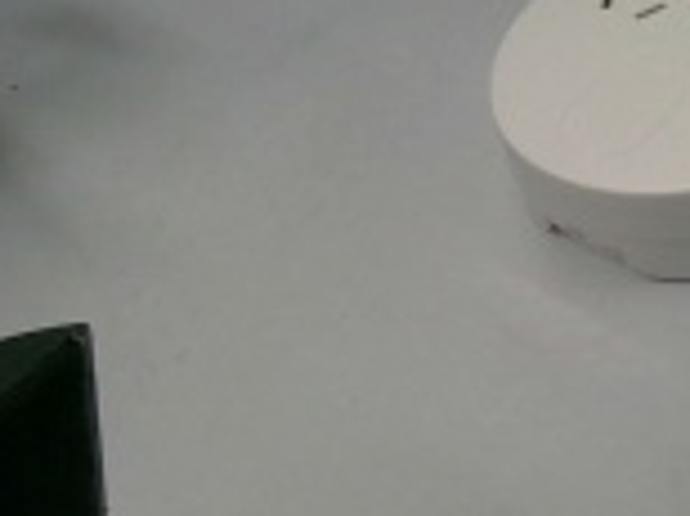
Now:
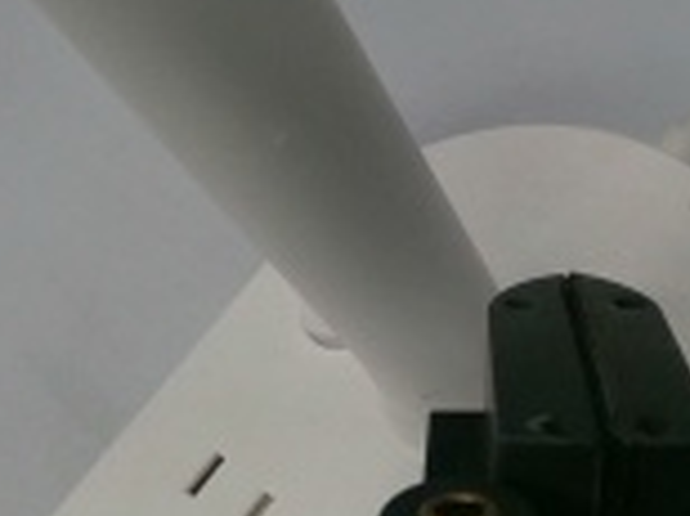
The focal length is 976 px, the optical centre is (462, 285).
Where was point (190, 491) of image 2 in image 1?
out of view
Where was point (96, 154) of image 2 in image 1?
out of view
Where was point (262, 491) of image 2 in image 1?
out of view
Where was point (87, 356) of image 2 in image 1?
out of view
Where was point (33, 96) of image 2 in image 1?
out of view
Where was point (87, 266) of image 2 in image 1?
out of view
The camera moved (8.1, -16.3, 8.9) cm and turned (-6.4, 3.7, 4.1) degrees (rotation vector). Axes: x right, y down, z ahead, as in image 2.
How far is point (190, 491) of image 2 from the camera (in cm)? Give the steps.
Match in image 1: out of view, so can't triangulate
Depth by eye ≈ 16.0 cm
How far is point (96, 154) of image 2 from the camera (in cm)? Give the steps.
Match in image 1: out of view, so can't triangulate
Depth by eye ≈ 26.3 cm
